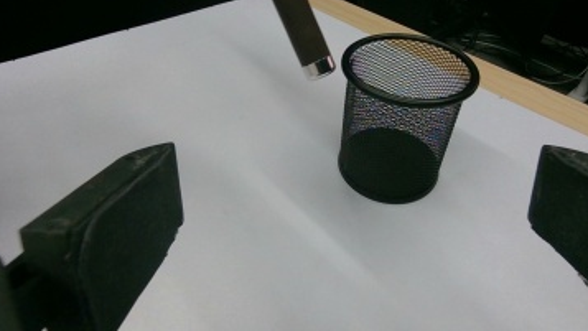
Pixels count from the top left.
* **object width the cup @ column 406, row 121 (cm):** 7.6
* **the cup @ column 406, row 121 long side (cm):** 12.6
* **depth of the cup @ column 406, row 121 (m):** 0.219
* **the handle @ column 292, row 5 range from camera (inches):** 7.7
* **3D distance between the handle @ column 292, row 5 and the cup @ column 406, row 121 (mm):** 95
